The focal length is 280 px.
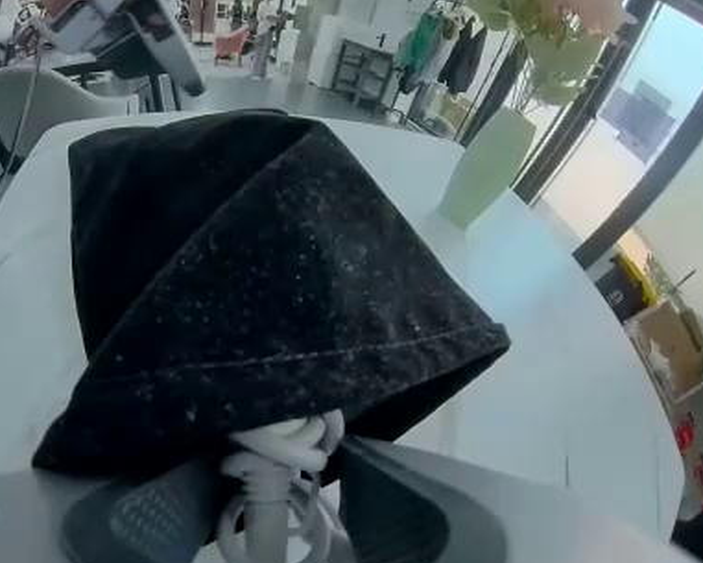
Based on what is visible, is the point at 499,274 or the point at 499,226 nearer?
the point at 499,274

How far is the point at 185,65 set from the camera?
19.4 cm

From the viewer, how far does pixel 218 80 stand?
283.2 cm

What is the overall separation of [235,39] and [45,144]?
489.2 centimetres

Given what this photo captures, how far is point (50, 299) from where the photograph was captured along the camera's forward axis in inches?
4.01

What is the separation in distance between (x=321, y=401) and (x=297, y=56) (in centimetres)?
495.3

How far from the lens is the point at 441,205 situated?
32.1cm

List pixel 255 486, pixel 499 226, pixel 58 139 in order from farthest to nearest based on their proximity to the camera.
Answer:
1. pixel 499 226
2. pixel 58 139
3. pixel 255 486

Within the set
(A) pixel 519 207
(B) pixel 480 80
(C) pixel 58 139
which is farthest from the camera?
(B) pixel 480 80

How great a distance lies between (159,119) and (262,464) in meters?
0.381

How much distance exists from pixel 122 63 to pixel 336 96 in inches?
153.26

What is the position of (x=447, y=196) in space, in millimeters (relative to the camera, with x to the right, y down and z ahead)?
(109, -94, 311)

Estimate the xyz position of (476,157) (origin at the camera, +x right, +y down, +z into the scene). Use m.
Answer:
(0.128, -0.121, 0.268)

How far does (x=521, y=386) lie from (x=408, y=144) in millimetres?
385

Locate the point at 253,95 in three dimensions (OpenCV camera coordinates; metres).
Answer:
(-0.989, -2.114, 2.680)

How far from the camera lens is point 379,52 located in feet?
9.558

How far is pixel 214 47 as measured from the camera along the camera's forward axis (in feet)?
10.804

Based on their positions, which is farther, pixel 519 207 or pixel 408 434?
pixel 519 207

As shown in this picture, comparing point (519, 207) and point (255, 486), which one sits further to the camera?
point (519, 207)

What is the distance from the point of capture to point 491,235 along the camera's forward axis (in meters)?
0.335

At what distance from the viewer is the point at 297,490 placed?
73mm

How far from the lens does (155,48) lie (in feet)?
0.550

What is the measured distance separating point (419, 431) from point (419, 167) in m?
0.348
